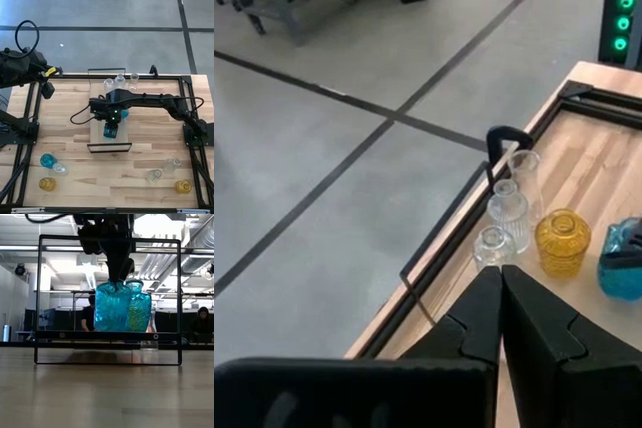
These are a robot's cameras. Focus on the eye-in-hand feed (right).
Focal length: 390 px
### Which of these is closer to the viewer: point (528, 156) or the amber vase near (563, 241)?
The amber vase near (563, 241).

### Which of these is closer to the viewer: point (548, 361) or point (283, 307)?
Point (548, 361).

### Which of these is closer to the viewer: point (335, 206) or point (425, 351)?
Point (425, 351).

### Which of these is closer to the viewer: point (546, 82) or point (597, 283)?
Point (597, 283).

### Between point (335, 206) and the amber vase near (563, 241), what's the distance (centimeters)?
168.3 cm.

